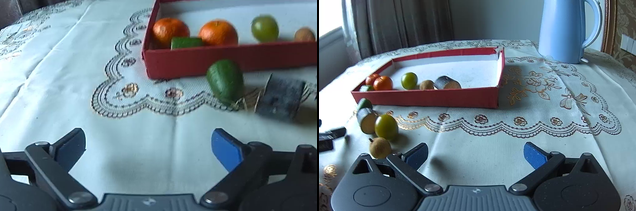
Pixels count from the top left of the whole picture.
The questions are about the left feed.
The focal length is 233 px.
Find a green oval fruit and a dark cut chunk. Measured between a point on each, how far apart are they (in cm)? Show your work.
Green oval fruit: pixel (225, 81), depth ≈ 18.1 cm
Dark cut chunk: pixel (281, 100), depth ≈ 14.8 cm
Difference across the image ≈ 3.7 cm
Depth difference = 18.1 - 14.8 = 3.3 cm
Total distance = √(difference across the image² + depth difference²) = √(3.7² + 3.3²) = 5.0 cm
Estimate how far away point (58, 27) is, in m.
0.45
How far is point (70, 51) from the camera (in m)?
0.33
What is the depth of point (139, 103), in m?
0.21
